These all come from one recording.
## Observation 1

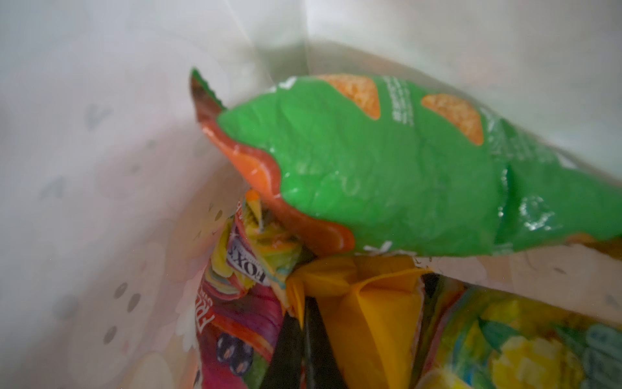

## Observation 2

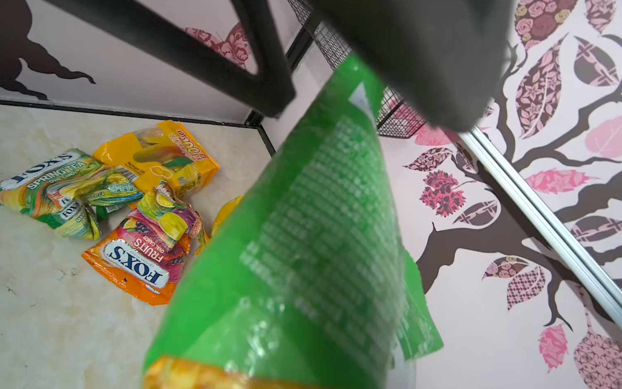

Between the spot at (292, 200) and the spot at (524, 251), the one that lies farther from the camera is the spot at (524, 251).
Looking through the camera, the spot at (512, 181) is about 44.1 cm away.
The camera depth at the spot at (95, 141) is 49.9 cm.
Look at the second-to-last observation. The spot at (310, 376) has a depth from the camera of 5.8 cm.
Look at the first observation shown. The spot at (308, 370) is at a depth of 6.4 cm.
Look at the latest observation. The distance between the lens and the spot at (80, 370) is 33.9 cm.
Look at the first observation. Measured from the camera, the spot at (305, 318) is 7.9 cm away.
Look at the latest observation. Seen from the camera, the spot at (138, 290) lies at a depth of 41.5 cm.
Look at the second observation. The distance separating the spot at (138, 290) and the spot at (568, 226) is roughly 66.4 cm.
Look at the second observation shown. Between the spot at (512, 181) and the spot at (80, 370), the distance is 64.5 cm.
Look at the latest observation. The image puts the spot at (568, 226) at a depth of 43.1 cm.
